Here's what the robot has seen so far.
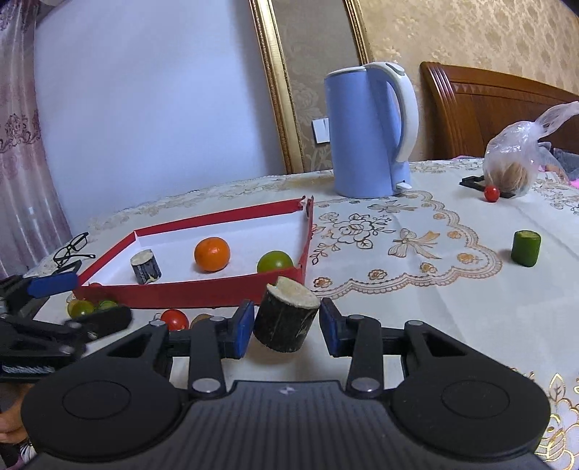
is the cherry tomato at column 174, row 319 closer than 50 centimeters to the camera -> Yes.
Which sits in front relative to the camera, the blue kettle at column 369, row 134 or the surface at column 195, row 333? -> The surface at column 195, row 333.
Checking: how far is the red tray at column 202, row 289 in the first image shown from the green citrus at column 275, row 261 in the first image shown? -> ~7.1 centimeters.
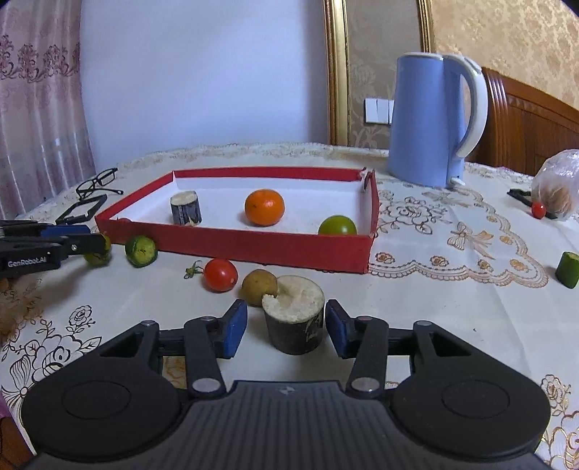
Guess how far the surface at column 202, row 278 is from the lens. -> ~22.0 centimeters.
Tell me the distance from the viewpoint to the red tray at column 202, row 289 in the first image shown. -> ~23.4 centimeters.
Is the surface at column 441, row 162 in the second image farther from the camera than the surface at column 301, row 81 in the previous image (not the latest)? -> No.
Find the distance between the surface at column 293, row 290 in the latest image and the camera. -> ~13.4 centimeters.
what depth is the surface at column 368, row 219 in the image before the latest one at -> ~36.5 centimeters.
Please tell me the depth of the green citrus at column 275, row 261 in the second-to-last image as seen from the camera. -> ~24.8 centimeters.
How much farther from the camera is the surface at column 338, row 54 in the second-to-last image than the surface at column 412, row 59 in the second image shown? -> 48.5 centimeters.
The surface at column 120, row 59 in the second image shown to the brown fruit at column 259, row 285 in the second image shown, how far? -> ~136.9 centimeters.
